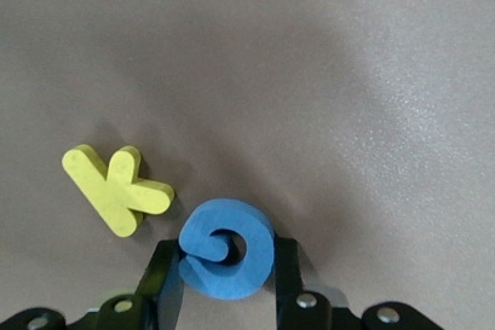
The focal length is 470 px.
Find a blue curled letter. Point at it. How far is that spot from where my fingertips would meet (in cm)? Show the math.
Where the fingertips would meet: pixel (226, 267), depth ≈ 16.4 cm
Blue curled letter: pixel (220, 216), depth ≈ 14.3 cm
Forward = object depth - fingertip depth = 14.3 - 16.4 = -2.1 cm
Right of the fingertips ≈ 0.0 cm
Down from the fingertips ≈ -2.3 cm
Straight-line distance = sqrt(forward^2 + right^2 + down^2) = sqrt((-2.1)^2 + 0.0^2 + (-2.3)^2) = 3.1 cm
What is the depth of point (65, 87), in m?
0.15
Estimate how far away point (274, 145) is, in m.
0.15
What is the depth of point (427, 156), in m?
0.15
